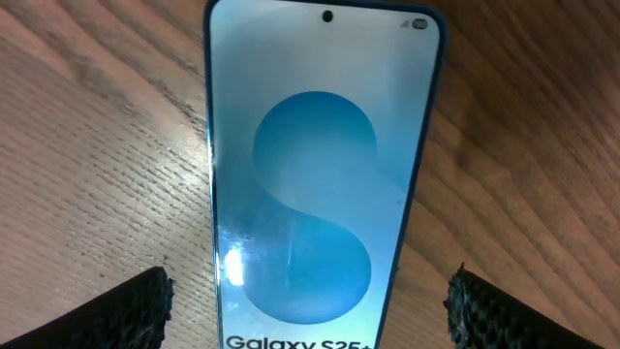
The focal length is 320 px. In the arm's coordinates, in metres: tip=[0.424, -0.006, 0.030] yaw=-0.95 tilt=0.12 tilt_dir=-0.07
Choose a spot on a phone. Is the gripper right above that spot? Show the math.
Phone: at (315, 185)
Spot straight below the gripper: (304, 234)
Gap right in the image ≈ 0.004 m
Gap up in the image ≈ 0.021 m
Image right, in the arm's axes = (cos(yaw), sin(yaw)) = (cos(-0.95), sin(-0.95)) = (0.582, -0.813)
Image up, in the arm's axes = (-sin(yaw), cos(yaw)) = (0.813, 0.582)
Move = gap right * image right + gap up * image up = 0.004 * (0.582, -0.813) + 0.021 * (0.813, 0.582) = (0.019, 0.009) m
Target = tip + move = (0.424, -0.006) + (0.019, 0.009) = (0.443, 0.003) m
Length of the move = sqrt(0.019^2 + 0.009^2) = 0.021 m
Lined up (within 0.02 m)? 0.021 >= 0.02, so no
